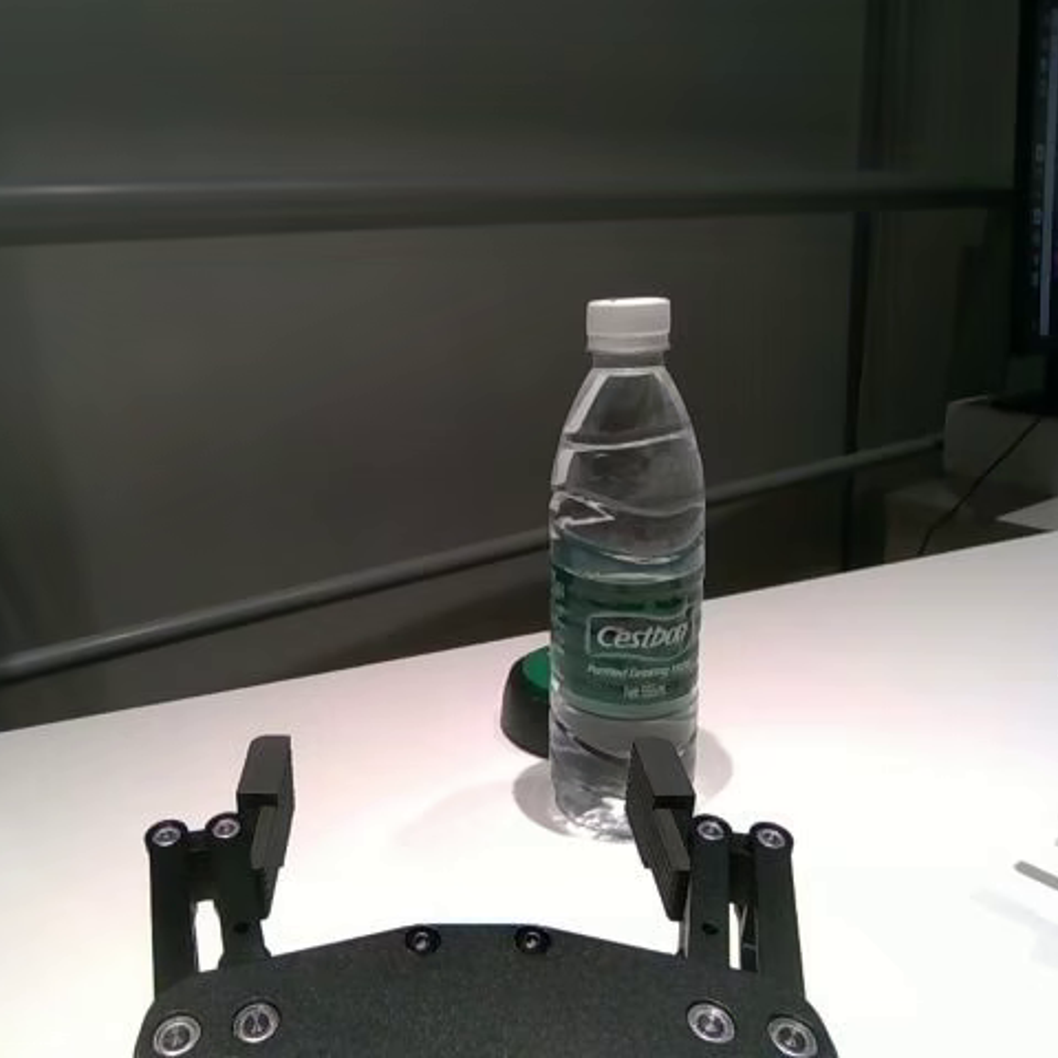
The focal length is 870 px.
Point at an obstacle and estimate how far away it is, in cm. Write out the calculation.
Position in the image: (624, 607)
Edges: (621, 841), (631, 299)
Size in pixels = √((631 - 621)² + (841 - 299)²) = 542 px
Actual size ≈ 22.7 cm
Distance = focal length · actual size / size in pixels = 870 · 22.7 / 542 = 36.4 cm
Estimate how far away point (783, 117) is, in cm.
116.8
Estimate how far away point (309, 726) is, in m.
0.481
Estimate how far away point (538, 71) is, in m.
0.984
